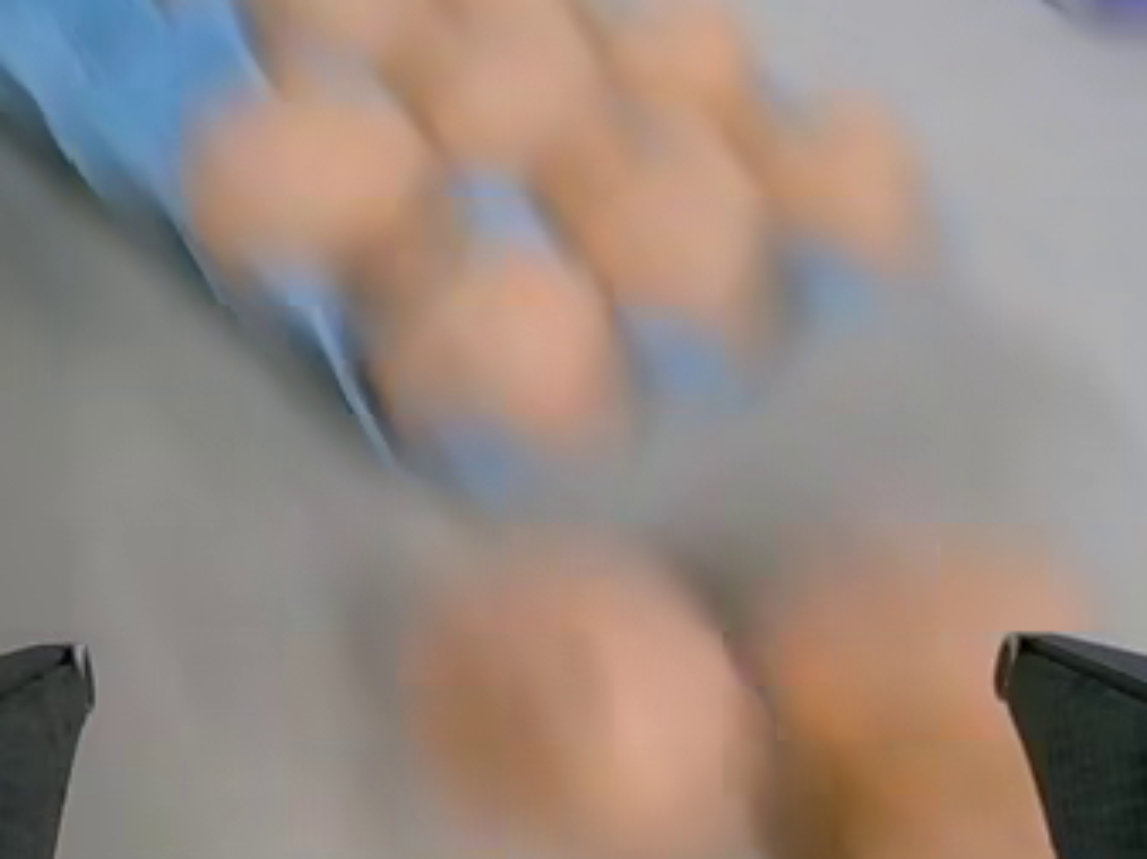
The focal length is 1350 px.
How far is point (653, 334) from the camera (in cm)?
24.9
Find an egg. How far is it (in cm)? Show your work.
Pixel: (307, 188)
Endpoints: (187, 183), (428, 174)
Size in pixels = sqrt((428 - 187)^2 + (183 - 174)^2) = 241 px
Physical size ≈ 4.5 cm
Distance = focal length * physical size / size in pixels = 1350 * 4.5 / 241 = 25.2 cm
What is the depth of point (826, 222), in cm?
25.7
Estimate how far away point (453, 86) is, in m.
0.271
